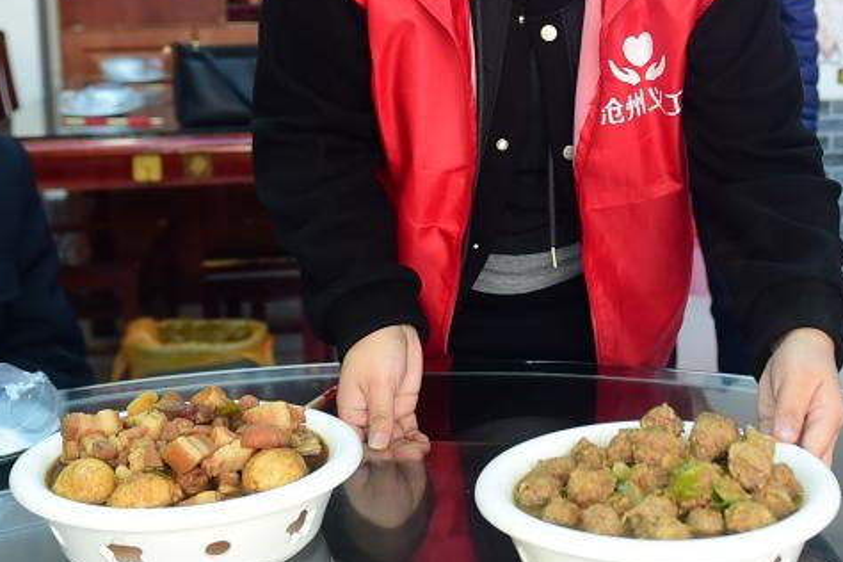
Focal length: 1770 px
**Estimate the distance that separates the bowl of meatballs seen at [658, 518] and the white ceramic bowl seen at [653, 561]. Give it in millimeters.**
approximately 42mm

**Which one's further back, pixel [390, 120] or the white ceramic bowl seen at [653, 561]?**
pixel [390, 120]

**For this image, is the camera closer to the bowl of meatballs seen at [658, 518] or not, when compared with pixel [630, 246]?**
yes

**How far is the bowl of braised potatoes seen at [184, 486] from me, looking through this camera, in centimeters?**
approximately 128.9cm

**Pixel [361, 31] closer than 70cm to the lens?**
no

